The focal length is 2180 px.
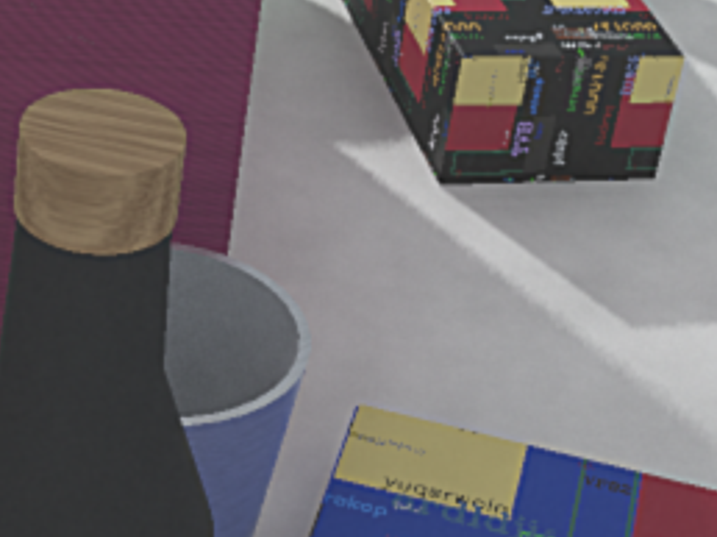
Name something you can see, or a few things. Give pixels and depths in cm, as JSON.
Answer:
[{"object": "box", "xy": [501, 26], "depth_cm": 83.2}]

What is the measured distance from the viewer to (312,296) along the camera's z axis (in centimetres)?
76.9

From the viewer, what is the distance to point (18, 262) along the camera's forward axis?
1.332 feet

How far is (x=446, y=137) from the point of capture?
830mm

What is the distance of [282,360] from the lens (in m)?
0.588

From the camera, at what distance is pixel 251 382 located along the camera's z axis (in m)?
0.603
